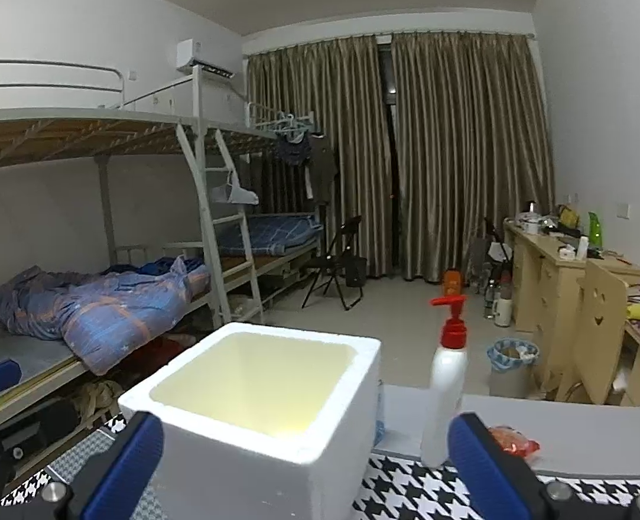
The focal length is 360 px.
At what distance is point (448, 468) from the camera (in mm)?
352

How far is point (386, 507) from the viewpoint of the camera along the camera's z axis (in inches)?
11.94

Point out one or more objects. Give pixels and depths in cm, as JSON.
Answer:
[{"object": "small red-orange packet", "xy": [513, 439], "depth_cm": 35.1}, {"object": "red pump", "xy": [446, 383], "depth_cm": 33.4}]

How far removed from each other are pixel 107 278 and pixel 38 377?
74.6cm

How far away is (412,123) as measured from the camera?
139.91 inches

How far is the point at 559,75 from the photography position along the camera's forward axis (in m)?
2.46

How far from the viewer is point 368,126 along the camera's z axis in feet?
12.21

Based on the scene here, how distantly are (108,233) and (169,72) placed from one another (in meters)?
1.70

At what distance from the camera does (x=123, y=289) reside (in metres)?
1.53

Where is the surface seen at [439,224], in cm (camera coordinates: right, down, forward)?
(124.9, -39.7, 364.5)

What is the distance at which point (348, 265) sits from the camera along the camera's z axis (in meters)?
3.46

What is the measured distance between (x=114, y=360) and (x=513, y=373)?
1.81m

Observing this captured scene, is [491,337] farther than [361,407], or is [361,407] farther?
[491,337]

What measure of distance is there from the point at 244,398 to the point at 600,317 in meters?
1.12

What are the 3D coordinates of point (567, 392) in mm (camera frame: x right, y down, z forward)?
(1052, 507, 1189)

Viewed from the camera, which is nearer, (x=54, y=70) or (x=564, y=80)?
(x=54, y=70)

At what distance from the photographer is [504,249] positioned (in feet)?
9.47

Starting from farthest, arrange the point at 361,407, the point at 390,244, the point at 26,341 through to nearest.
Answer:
the point at 390,244
the point at 26,341
the point at 361,407
